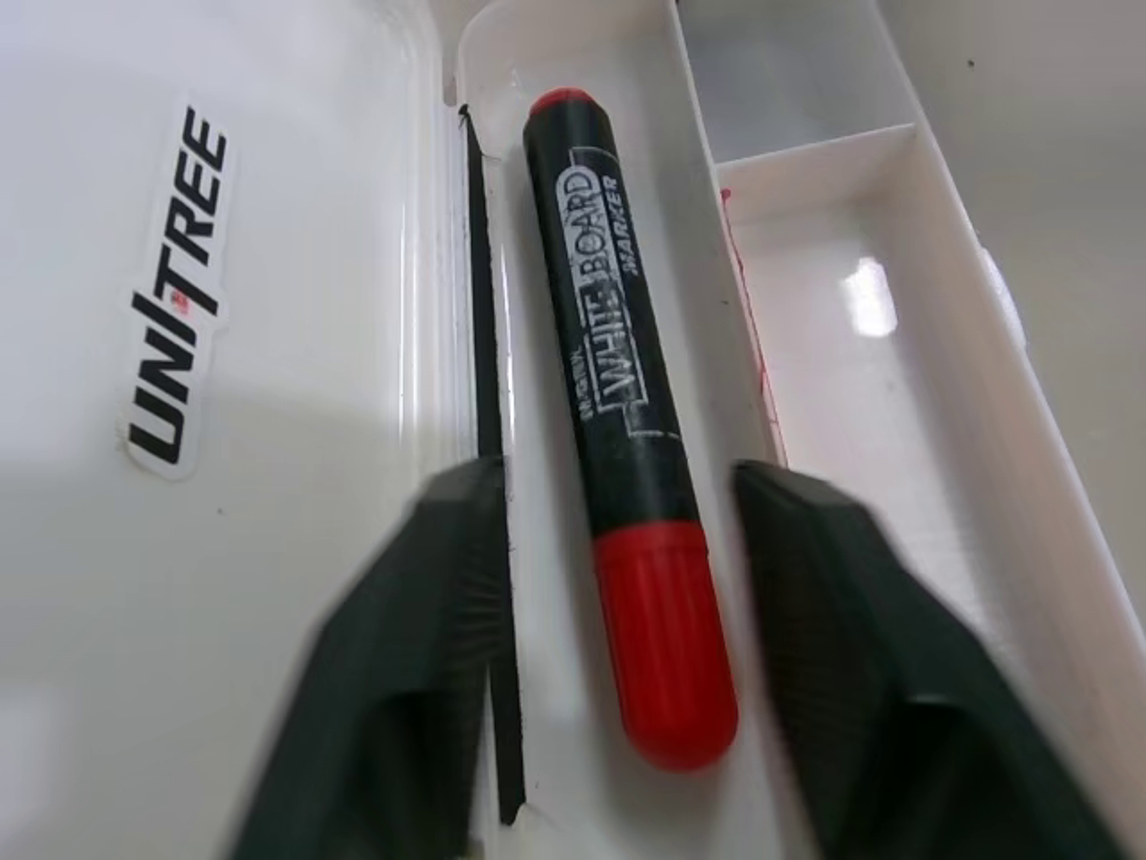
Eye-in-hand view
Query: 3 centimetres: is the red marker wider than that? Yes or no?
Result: No
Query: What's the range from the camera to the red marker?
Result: 9.8 centimetres
